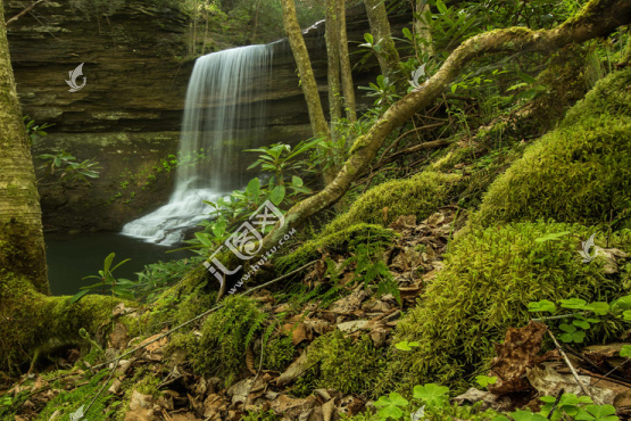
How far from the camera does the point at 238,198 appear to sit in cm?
382

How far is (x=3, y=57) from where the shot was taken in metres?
3.20

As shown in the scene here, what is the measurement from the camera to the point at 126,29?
16791 millimetres

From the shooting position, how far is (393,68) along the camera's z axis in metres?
7.08

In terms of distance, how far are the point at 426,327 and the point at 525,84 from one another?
121 inches

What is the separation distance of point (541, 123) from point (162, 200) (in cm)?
1592

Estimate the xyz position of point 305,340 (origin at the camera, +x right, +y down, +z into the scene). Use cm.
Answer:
(-7, 65, 200)

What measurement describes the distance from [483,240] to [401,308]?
459 mm

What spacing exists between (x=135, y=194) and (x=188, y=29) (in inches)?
312

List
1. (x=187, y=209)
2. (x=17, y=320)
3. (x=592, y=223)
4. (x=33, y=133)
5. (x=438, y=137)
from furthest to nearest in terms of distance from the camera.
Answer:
(x=187, y=209) → (x=438, y=137) → (x=33, y=133) → (x=17, y=320) → (x=592, y=223)

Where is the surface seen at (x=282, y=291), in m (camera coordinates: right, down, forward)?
(-0.23, 0.53, 2.63)

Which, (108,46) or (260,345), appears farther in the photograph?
(108,46)

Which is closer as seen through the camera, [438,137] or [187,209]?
[438,137]

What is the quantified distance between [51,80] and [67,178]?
48.9ft

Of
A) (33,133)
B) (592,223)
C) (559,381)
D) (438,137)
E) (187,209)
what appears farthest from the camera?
(187,209)

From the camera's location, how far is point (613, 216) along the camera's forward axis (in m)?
2.06

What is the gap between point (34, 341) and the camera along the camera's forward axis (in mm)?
2975

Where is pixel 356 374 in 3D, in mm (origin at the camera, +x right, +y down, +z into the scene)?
(154, 681, 1696)

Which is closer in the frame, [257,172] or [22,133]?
[22,133]

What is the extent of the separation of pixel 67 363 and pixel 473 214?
122 inches

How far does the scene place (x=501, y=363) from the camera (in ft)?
4.25

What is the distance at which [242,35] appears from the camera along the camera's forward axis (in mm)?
21961

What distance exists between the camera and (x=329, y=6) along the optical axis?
883cm
